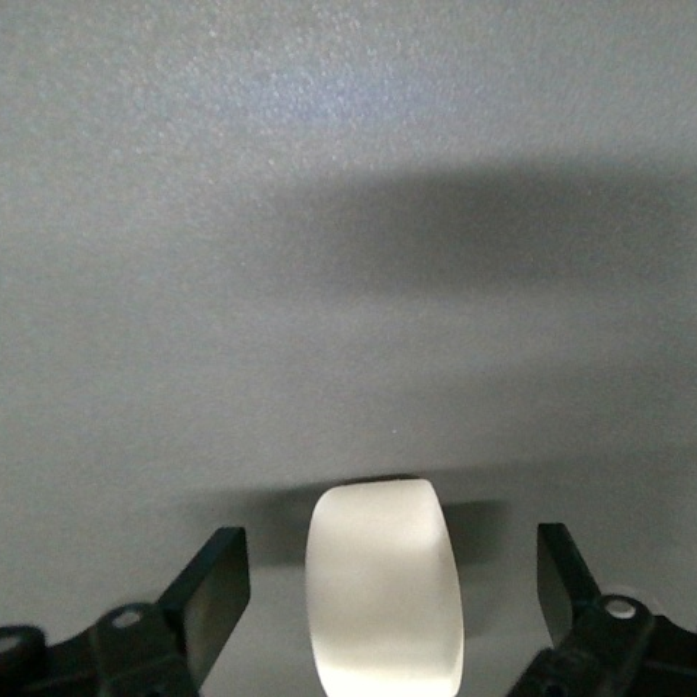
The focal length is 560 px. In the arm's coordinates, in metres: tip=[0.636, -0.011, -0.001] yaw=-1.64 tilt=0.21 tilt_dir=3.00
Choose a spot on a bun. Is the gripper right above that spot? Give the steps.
Bun: pixel (385, 590)
Where the gripper would land: (394, 567)
Error right in the picture ≈ 0.001 m
Error up in the picture ≈ 0.018 m, after correcting for the viewing angle (in raw pixels, the point is below the landing spot)
Picture right, in the arm's axes = (cos(yaw), sin(yaw)) = (cos(-1.64), sin(-1.64)) = (-0.069, -0.998)
Picture up, in the arm's axes = (-sin(yaw), cos(yaw)) = (0.998, -0.069)
Move = error right × picture right + error up × picture up = 0.001 × (-0.069, -0.998) + 0.018 × (0.998, -0.069) = (0.018, -0.002) m
Goal = tip + move = (0.636, -0.011) + (0.018, -0.002) = (0.654, -0.013) m
Length of the move = √(0.018² + (-0.002)²) = 0.018 m
Lined up (within 0.02 m)? 0.018 < 0.02, so yes
